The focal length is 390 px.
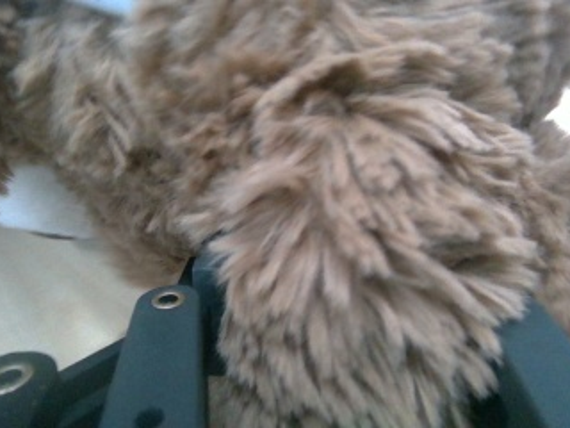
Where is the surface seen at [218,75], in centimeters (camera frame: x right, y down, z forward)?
(-1.3, -2.8, 7.7)

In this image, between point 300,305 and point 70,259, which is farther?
point 70,259

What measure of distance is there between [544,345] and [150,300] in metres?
0.066

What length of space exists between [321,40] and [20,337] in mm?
160

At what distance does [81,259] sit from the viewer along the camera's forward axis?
17.2 centimetres

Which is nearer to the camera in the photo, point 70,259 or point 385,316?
point 385,316

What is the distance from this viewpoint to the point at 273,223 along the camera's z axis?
0.067 m

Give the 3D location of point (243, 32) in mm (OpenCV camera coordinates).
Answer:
(-8, -36, 76)

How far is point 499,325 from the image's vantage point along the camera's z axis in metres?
0.064

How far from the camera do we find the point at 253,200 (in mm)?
68

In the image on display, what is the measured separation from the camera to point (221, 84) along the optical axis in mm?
77

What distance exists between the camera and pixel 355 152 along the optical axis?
0.067 metres

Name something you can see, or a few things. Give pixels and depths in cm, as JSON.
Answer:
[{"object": "teddy bear", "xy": [332, 179], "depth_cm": 6.6}]

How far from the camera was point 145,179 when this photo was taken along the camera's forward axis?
9.2 cm

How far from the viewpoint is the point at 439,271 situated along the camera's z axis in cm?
6.2

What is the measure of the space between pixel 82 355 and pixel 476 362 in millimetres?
129

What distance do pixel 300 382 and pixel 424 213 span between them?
3.3 cm
